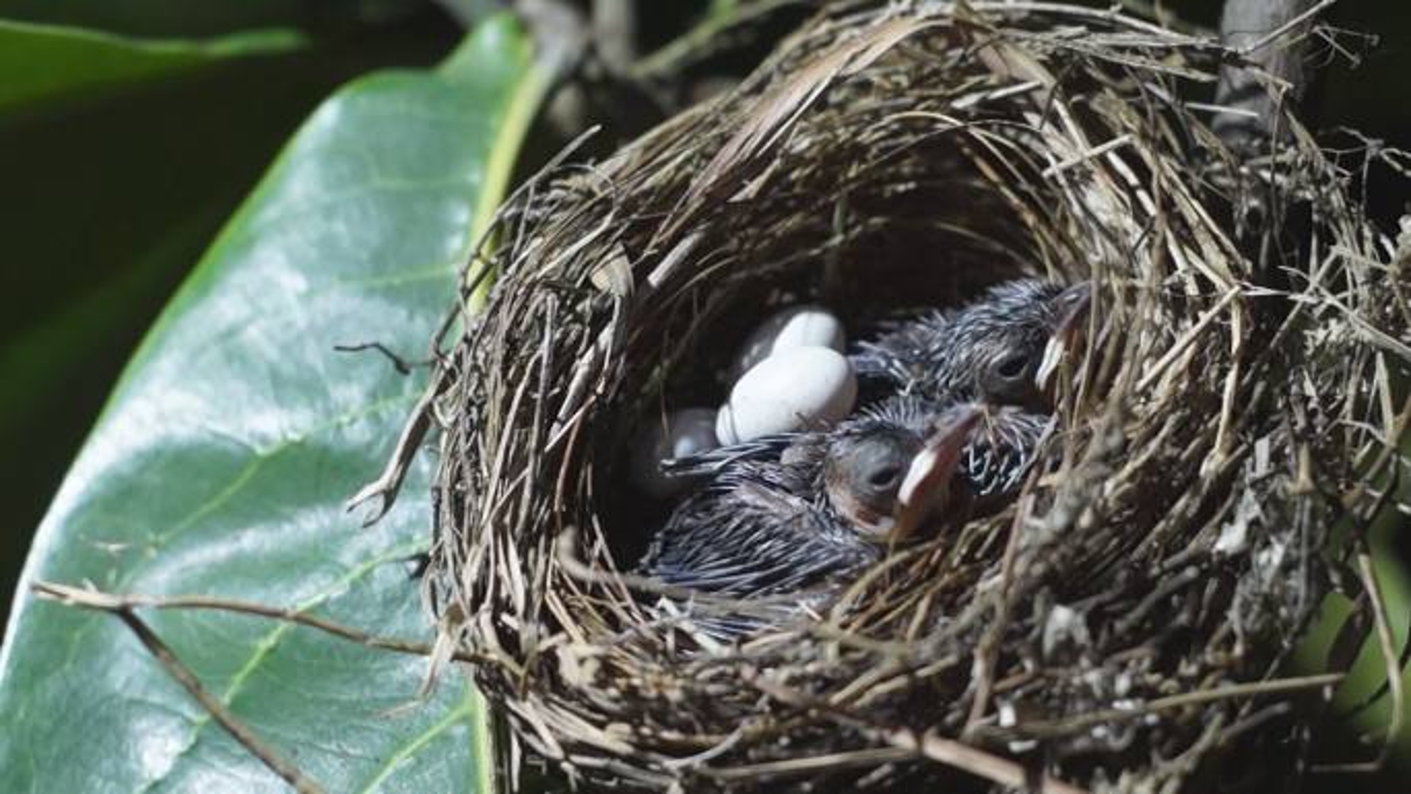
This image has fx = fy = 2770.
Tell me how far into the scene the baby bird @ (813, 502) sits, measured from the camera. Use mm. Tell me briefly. 385 millimetres or so.
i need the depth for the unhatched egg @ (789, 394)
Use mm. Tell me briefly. 391 millimetres.
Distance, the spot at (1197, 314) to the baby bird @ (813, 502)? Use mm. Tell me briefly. 61 millimetres
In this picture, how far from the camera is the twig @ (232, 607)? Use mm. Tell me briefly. Approximately 326 millimetres.
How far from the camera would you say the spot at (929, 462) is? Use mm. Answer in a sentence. It's about 366 millimetres away.
